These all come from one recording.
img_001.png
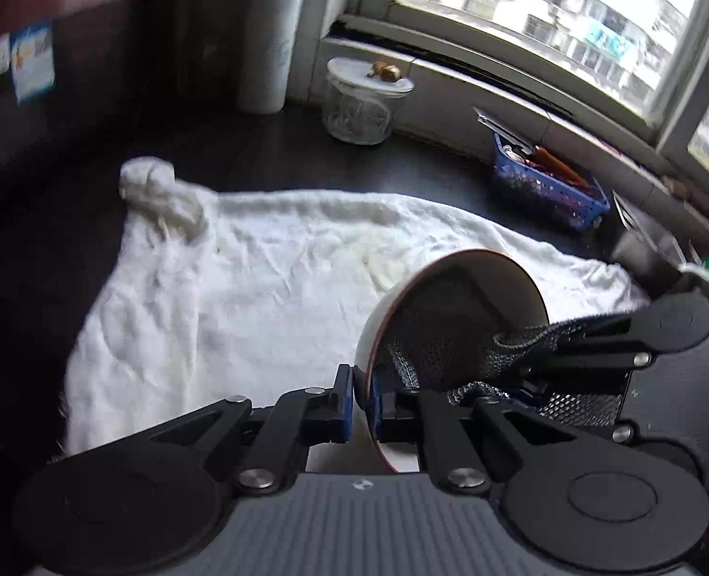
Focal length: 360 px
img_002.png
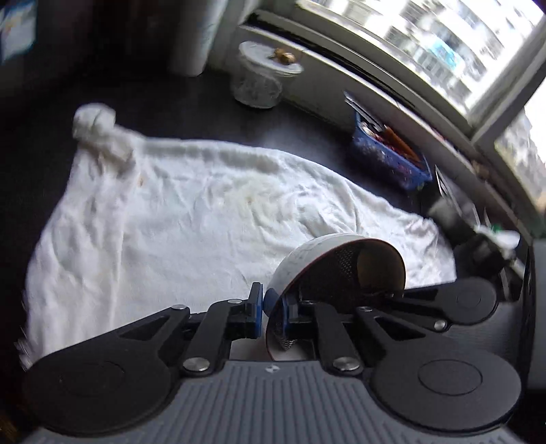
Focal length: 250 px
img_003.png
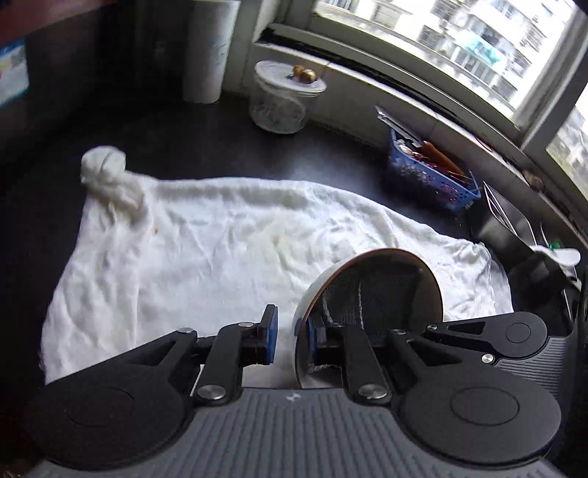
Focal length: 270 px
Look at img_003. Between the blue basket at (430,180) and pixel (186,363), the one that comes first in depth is pixel (186,363).
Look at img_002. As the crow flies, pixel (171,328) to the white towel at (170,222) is 15.6 cm.
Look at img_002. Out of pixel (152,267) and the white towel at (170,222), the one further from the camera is the white towel at (170,222).
